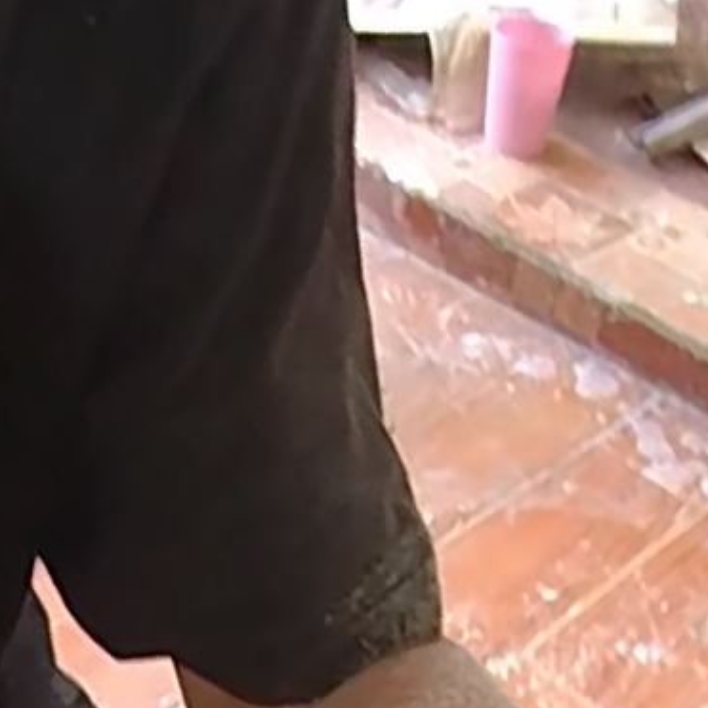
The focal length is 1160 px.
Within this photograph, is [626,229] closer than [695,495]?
No

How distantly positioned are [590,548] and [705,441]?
16.0 cm

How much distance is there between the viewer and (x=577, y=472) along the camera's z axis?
0.837 m

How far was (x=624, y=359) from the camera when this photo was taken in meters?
0.944

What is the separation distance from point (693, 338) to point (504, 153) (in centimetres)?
33.9

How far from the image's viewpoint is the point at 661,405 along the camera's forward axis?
90.6cm

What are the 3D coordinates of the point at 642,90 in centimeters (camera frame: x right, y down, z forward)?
(31.5, -28.8, 125.8)

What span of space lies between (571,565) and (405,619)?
50.1 centimetres

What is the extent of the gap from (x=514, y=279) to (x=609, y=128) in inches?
11.32

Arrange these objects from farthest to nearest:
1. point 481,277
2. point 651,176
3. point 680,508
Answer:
point 651,176, point 481,277, point 680,508

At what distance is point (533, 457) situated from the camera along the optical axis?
2.811ft

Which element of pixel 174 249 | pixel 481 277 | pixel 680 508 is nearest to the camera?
pixel 174 249

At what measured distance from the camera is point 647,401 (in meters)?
0.912

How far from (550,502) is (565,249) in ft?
0.930

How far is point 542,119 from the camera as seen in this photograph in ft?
3.674

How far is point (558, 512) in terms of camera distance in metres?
0.798

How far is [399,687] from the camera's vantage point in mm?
269

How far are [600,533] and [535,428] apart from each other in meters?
0.126

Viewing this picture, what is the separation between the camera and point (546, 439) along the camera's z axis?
876mm

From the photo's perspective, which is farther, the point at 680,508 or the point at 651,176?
the point at 651,176

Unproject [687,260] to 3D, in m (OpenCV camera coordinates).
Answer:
(0.296, -0.083, 1.015)

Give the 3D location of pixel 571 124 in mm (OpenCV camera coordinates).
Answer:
(234, -246, 1240)
